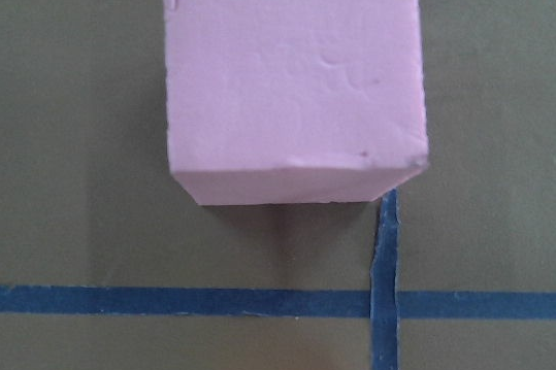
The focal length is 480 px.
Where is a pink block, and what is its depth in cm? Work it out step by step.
Location: (295, 83)
Opposite edges: (168, 97), (422, 91)
Size in the image = sqrt((422 - 168)**2 + (97 - 91)**2) = 254 px
Actual size ~ 6.1 cm
Distance = focal length * actual size / size in the image = 480 * 6.1 / 254 = 11.5 cm
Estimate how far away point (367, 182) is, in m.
0.14
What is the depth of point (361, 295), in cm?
17.2
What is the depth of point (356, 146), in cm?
11.5
